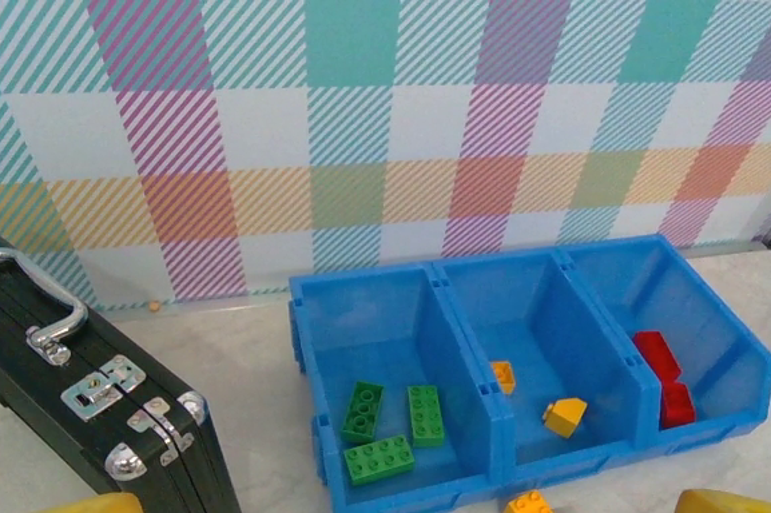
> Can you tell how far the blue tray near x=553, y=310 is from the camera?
61 cm
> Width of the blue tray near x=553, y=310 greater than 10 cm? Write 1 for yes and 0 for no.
1
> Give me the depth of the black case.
29 cm
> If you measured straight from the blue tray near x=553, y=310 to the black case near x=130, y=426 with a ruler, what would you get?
46 cm
